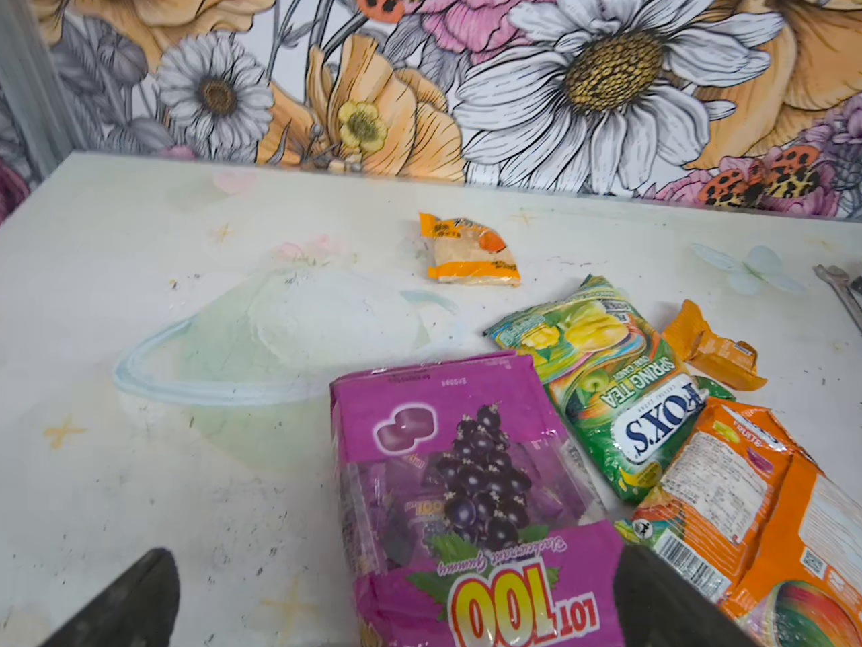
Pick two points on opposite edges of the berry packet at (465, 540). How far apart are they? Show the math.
Real size ≈ 12.9 cm
Opposite edges: (348, 559), (604, 519)
Apparent size = √((604 − 348)² + (559 − 519)²) = 259 px
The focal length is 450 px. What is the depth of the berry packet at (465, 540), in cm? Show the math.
Distance = focal length × real size ÷ apparent size = 450 × 12.9 ÷ 259 = 22.4 cm
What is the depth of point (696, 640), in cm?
7.5
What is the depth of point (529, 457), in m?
0.254
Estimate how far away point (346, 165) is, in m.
0.582
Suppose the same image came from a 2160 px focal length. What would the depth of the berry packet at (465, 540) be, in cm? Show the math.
Distance = focal length × real size ÷ apparent size = 2160 × 12.9 ÷ 259 = 107.6 cm
